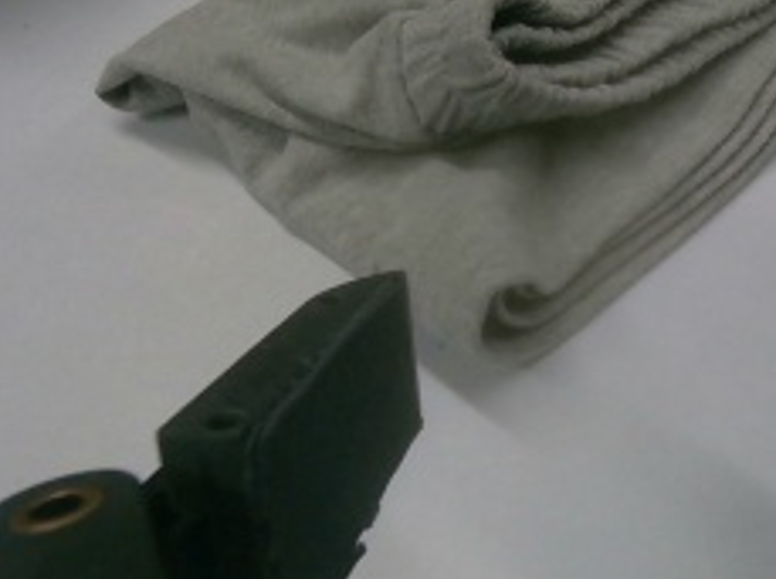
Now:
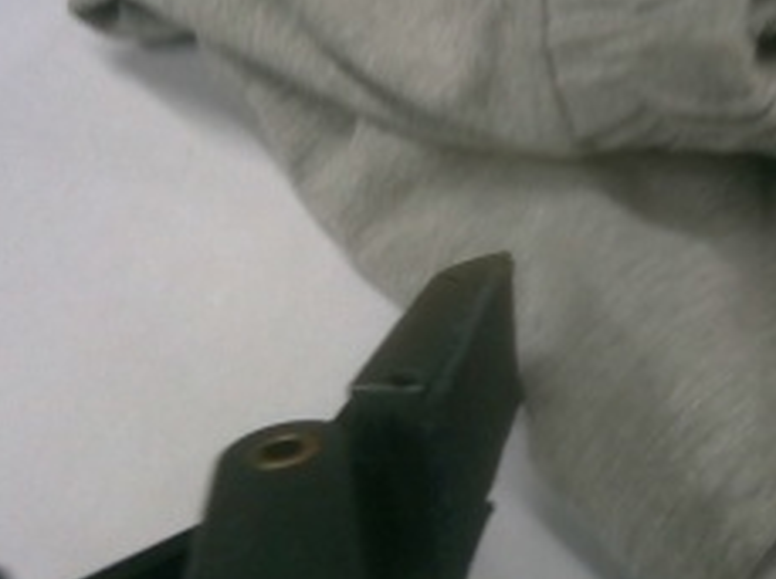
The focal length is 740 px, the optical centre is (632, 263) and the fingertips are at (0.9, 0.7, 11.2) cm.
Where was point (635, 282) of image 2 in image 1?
[458, 204]
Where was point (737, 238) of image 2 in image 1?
[524, 178]
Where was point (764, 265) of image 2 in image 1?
[542, 194]
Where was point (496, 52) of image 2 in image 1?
[373, 82]
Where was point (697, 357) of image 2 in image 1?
[491, 236]
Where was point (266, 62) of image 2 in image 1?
[230, 104]
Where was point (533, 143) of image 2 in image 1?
[399, 135]
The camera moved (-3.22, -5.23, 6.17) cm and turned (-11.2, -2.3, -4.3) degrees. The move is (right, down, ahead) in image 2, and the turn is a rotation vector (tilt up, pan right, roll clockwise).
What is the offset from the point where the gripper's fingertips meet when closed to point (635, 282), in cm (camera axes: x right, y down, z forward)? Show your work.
Match in image 1: (458, 204)
Lens distortion: small
Corrected for the turn = (458, 204) rotated by (11.2, 2.3, 4.3) degrees = (494, 43)
Disparity in y = 43 - 282 = -239 px
Pixels from centre = 43 - 263 = -220 px
Depth = (focal length * move down - pixels from centre * move ahead) / disparity = (740 * (-5.23) - (-220) * 6.17) / (-239) = (-3870.2 - (-1357.4)) / (-239) = -2512.8 / (-239) = 10.5 cm
Right of the camera = (x - centre x) * depth / focal length = (635 - 632) * 10.5 / 740 = 0.0 cm
Down from the camera = (y - centre y) * depth / focal length = (282 - 263) * 10.5 / 740 = 0.3 cm
Offset = (right, down, depth) - fingertips = (0.0, 0.3, 10.5) - (0.9, 0.7, 11.2) = (-0.9, -0.4, -0.7) cm
If I closed now, would that point be between the fingertips? yes
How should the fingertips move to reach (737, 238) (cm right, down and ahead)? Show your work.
Match in image 1: (524, 178)
Lens distortion: small
Corrected for the turn = (524, 178) rotated by (11.2, 2.3, 4.3) degrees = (563, 20)
Disparity in y = 20 - 238 = -218 px
Pixels from centre = 20 - 263 = -243 px
Depth = (focal length * move down - pixels from centre * move ahead) / disparity = (740 * (-5.23) - (-243) * 6.17) / (-218) = (-3870.2 - (-1499.31)) / (-218) = -2370.89 / (-218) = 10.9 cm
Right of the camera = (x - centre x) * depth / focal length = (737 - 632) * 10.9 / 740 = 1.5 cm
Down from the camera = (y - centre y) * depth / focal length = (238 - 263) * 10.9 / 740 = -0.4 cm
Offset = (right, down, depth) - fingertips = (1.5, -0.4, 10.9) - (0.9, 0.7, 11.2) = (0.6, -1.1, -0.3) cm
If I closed now, would that point be between the fingertips? maybe
